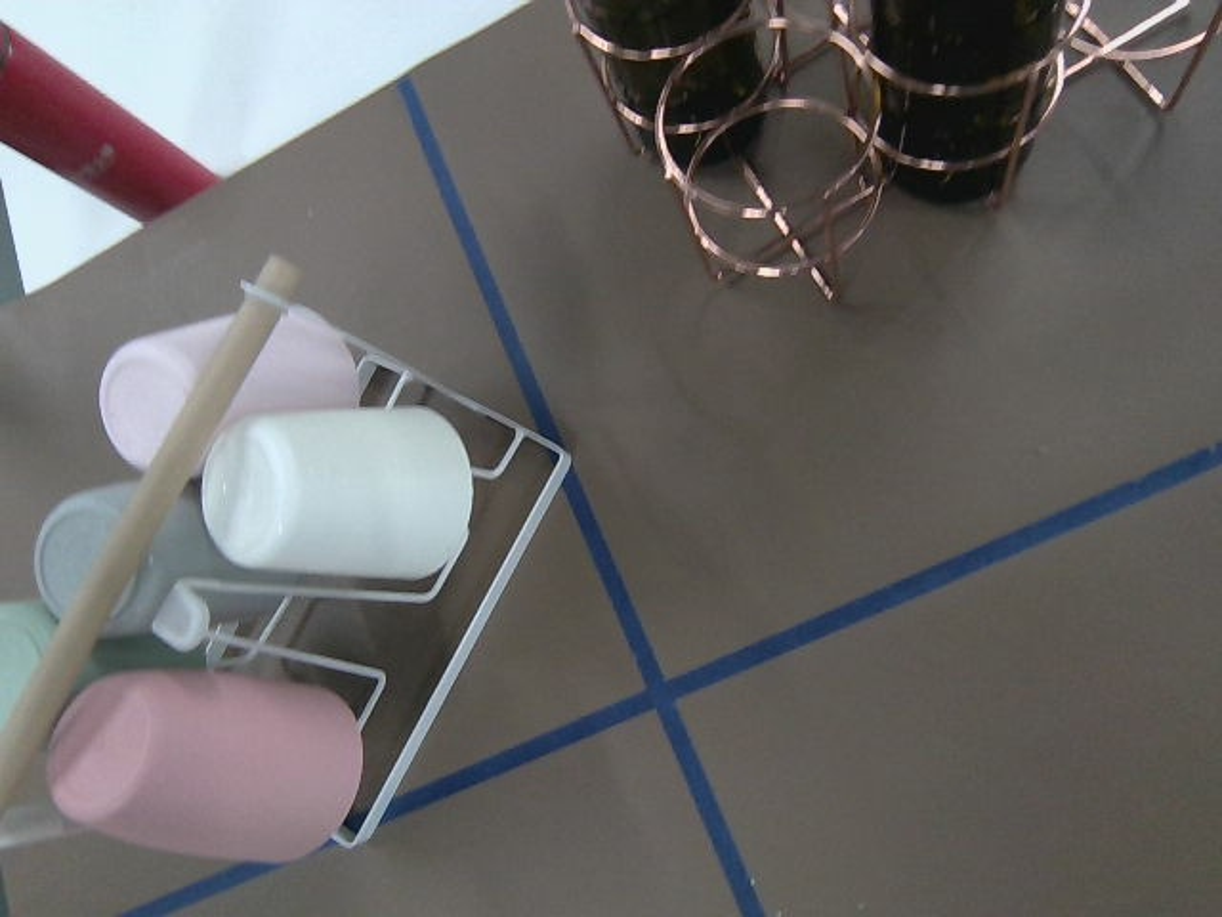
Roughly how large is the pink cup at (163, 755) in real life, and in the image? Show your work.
True size ≈ 11.9 cm
Edge pixels: (53, 738), (356, 787)
Size in pixels = √((356 - 53)² + (787 - 738)²) = 307 px
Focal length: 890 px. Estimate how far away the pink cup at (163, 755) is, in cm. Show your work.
Distance = focal length × true size / size in pixels = 890 × 11.9 / 307 = 34.5 cm
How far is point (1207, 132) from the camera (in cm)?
40.5
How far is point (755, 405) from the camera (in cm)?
43.6
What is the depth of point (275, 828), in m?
0.357
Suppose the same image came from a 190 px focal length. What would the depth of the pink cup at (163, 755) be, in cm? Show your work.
Distance = focal length × true size / size in pixels = 190 × 11.9 / 307 = 7.4 cm
